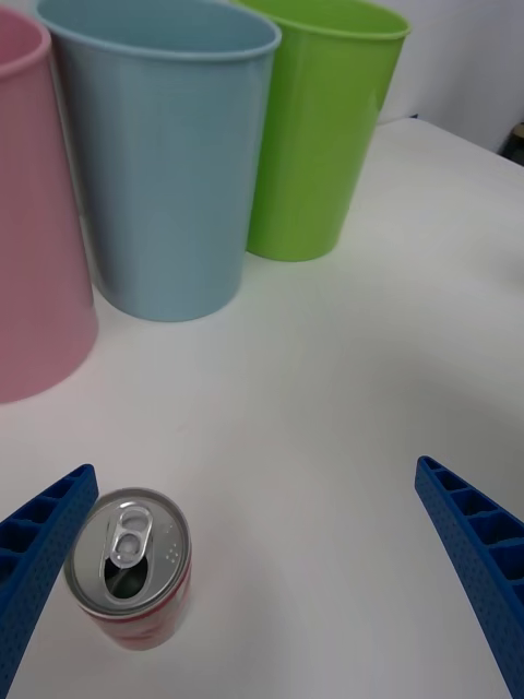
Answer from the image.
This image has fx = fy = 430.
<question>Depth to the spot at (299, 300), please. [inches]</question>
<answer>17.7 inches.</answer>
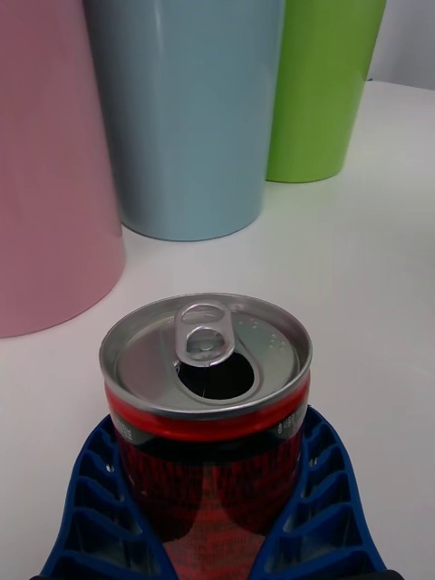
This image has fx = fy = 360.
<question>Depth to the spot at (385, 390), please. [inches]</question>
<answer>7.9 inches.</answer>
